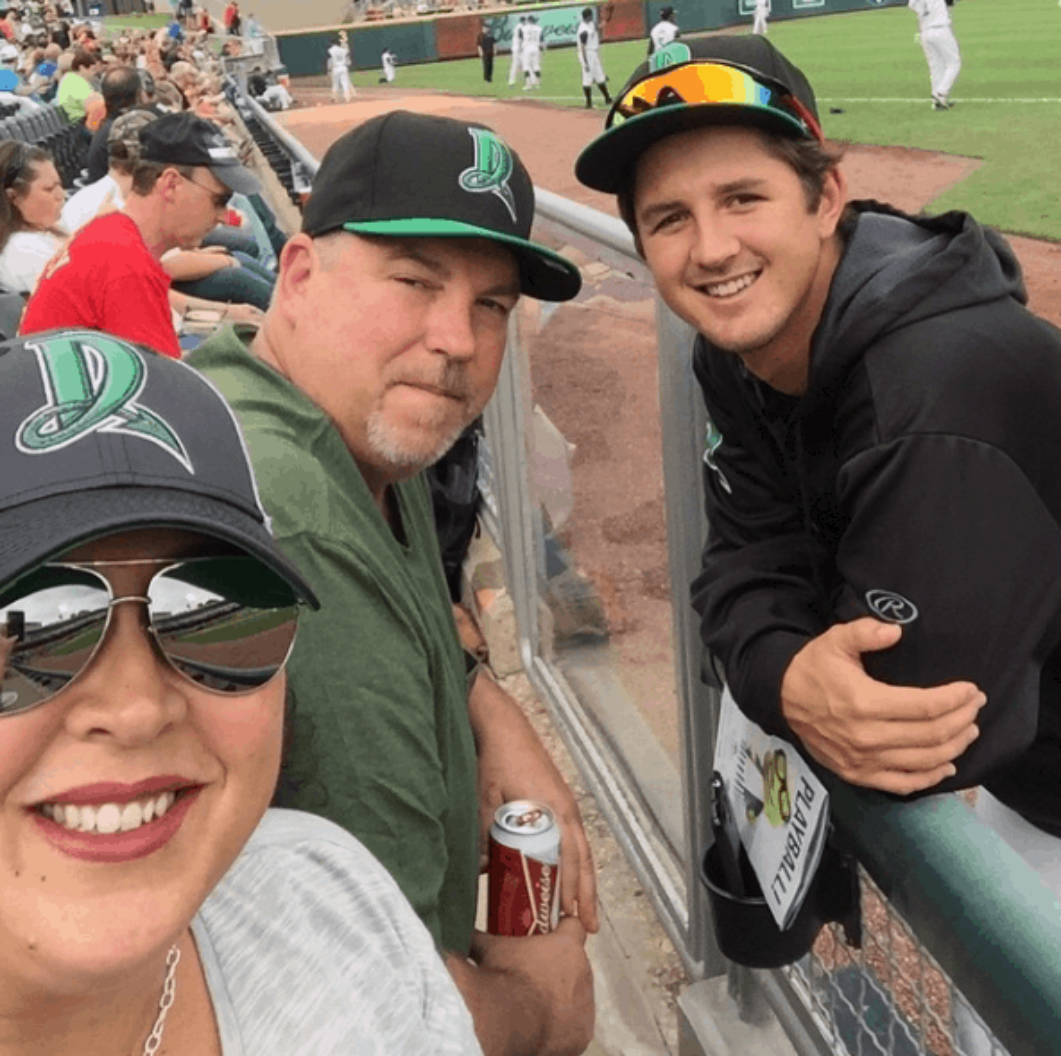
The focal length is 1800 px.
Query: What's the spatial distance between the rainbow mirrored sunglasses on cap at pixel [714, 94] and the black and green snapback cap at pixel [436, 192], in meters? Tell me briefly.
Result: Somewhere around 0.3 meters.
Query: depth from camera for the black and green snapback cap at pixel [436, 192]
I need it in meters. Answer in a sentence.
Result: That's 1.6 meters.
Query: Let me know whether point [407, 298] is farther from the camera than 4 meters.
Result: No
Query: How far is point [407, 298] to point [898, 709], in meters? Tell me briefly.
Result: Approximately 0.6 meters.
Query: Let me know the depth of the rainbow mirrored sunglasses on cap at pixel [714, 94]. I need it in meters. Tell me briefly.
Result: 1.5 meters, roughly.
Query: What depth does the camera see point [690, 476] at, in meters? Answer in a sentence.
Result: The camera is 1.8 meters from point [690, 476].
